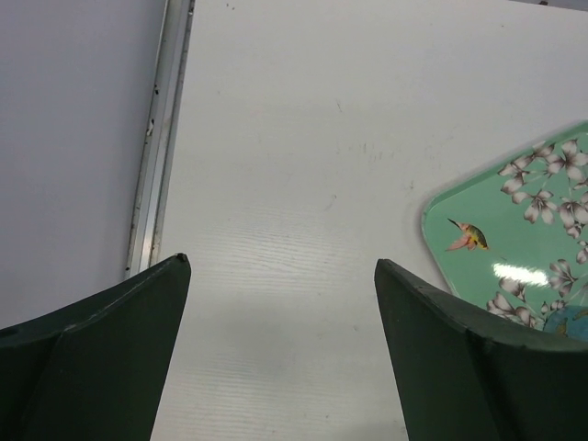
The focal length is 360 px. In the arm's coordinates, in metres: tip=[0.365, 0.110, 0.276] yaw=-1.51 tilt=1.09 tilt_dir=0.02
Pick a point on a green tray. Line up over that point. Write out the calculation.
Green tray: pixel (505, 233)
Going straight down, the gripper lands at: (269, 285)
Offset right in the image ~ 0.284 m
Offset up in the image ~ 0.066 m
Image right, in the arm's axes = (cos(yaw), sin(yaw)) = (cos(-1.51), sin(-1.51)) = (0.061, -0.998)
Image up, in the arm's axes = (-sin(yaw), cos(yaw)) = (0.998, 0.061)
Move = offset right * image right + offset up * image up = 0.284 * (0.061, -0.998) + 0.066 * (0.998, 0.061) = (0.083, -0.279) m
Target = tip + move = (0.365, 0.110) + (0.083, -0.279) = (0.448, -0.169) m
Length of the move = sqrt(0.083**2 + (-0.279)**2) = 0.291 m
Lined up to begin with (within 0.02 m)? 0.291 >= 0.02, so no
